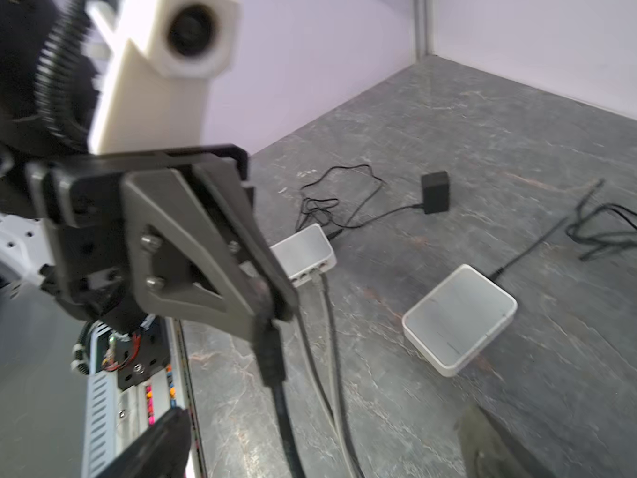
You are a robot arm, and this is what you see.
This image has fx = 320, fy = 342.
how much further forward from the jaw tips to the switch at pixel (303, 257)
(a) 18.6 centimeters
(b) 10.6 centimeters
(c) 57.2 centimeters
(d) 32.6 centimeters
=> d
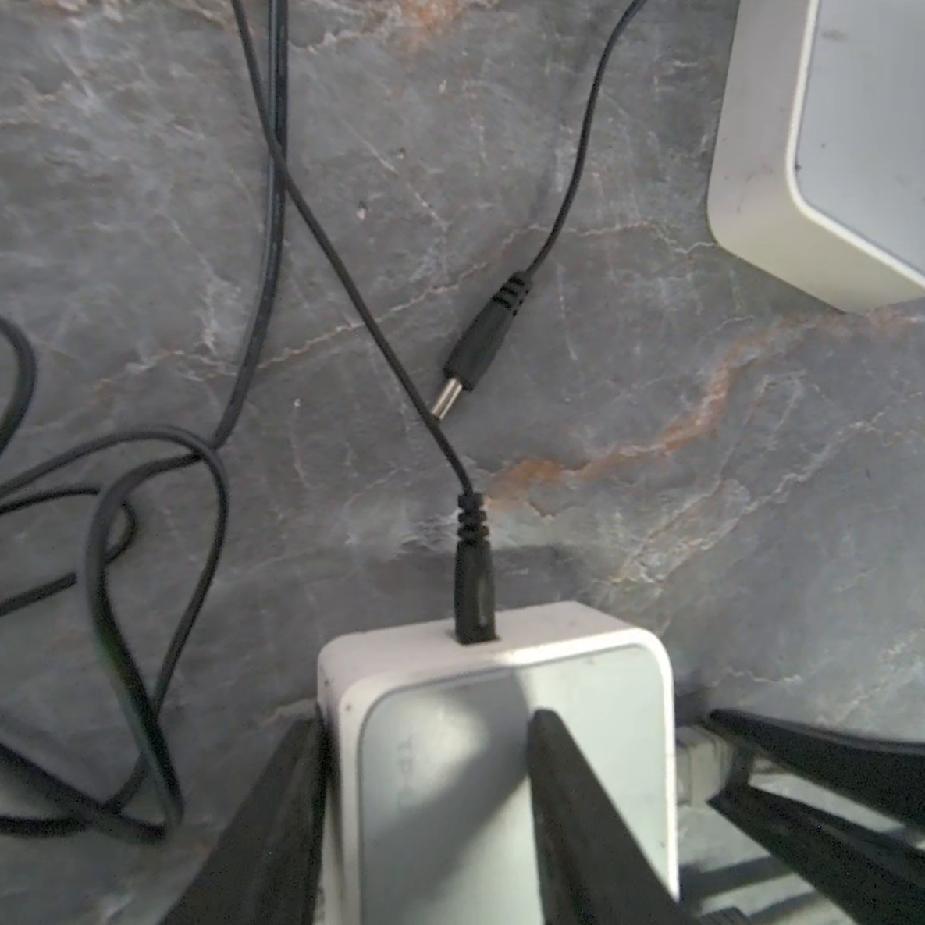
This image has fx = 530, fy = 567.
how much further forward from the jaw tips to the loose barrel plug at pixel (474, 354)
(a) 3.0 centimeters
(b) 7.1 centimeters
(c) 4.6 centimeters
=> c
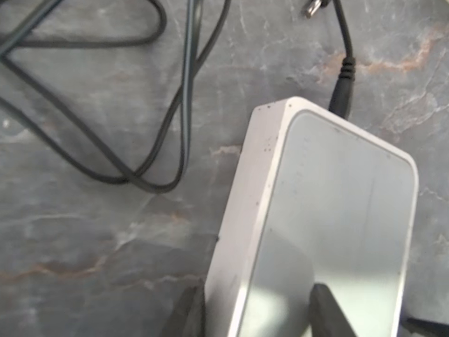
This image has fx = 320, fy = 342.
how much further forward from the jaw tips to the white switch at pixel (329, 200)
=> 1.9 centimeters.
